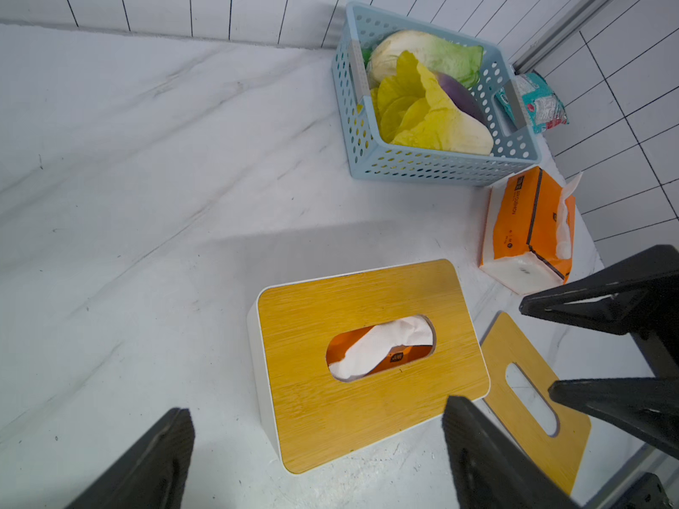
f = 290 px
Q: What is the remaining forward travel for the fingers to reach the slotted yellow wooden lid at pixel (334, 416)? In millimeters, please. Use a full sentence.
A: The gripper's remaining advance to be level with the slotted yellow wooden lid at pixel (334, 416) is 81 millimeters.
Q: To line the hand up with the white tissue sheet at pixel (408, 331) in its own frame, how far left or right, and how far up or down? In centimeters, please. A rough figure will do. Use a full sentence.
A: To line the gripper up with the white tissue sheet at pixel (408, 331) in its own frame, it should move 10 centimeters right and 9 centimeters down.
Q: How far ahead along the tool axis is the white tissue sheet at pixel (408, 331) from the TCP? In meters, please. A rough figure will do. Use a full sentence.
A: In the gripper's forward direction, the gap from the tips to the white tissue sheet at pixel (408, 331) measures 0.14 meters.
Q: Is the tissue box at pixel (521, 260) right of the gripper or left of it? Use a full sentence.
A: To line up with the tissue box at pixel (521, 260), the gripper must shift right.
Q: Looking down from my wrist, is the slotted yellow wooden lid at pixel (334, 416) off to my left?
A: No.
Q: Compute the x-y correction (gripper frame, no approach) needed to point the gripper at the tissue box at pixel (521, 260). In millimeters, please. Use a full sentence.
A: To line the gripper up with the tissue box at pixel (521, 260) in its own frame, it should move 295 millimeters right and 91 millimeters down.
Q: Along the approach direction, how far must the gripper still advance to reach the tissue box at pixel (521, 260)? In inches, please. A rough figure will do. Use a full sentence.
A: Along the tool axis, the tissue box at pixel (521, 260) sits beyond the tool tip by 11 inches.
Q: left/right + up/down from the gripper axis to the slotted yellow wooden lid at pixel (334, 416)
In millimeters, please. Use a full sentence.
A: In gripper coordinates, pointing the fingers straight at the slotted yellow wooden lid at pixel (334, 416) calls for a shift of 25 millimeters right and 113 millimeters down.
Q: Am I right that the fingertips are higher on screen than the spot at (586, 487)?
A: Yes.
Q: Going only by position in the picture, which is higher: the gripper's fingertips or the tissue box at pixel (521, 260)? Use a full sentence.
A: The tissue box at pixel (521, 260) is higher in the picture.
